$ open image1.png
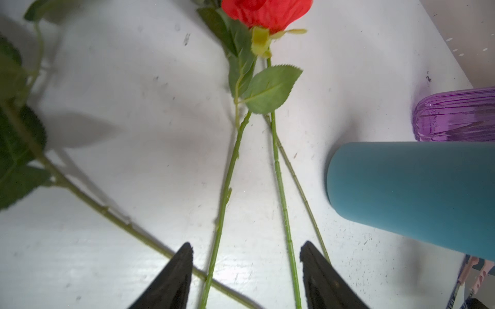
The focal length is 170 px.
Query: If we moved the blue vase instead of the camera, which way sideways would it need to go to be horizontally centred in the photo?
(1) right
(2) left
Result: (2)
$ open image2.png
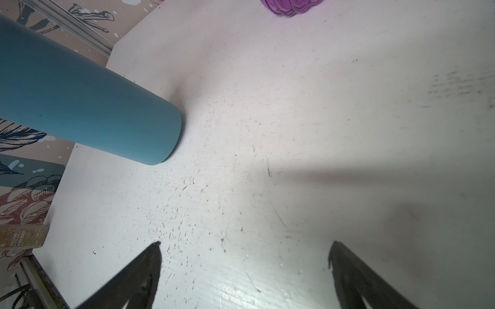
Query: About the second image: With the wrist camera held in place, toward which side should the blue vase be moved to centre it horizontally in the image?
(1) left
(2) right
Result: (2)
